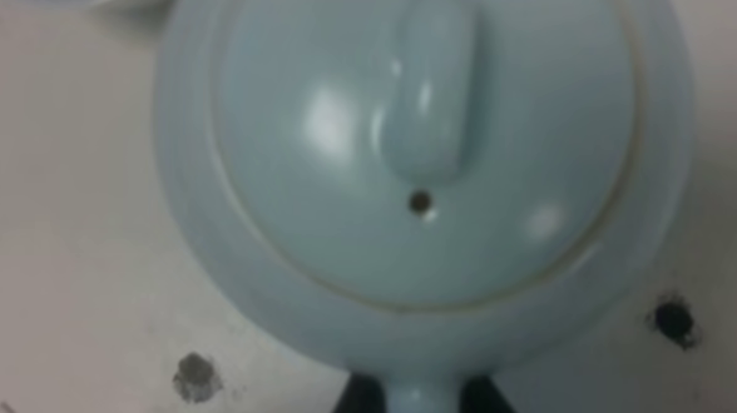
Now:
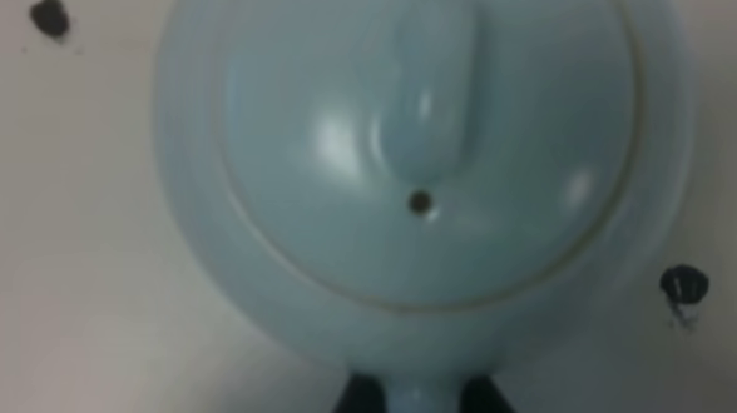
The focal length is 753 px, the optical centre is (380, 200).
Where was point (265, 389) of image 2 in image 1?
out of view
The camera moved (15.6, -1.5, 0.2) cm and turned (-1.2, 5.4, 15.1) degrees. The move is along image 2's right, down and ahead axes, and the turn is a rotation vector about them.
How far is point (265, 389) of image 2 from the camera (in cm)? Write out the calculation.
In image 1: out of view, so can't triangulate
Depth by eye ≈ 17.2 cm
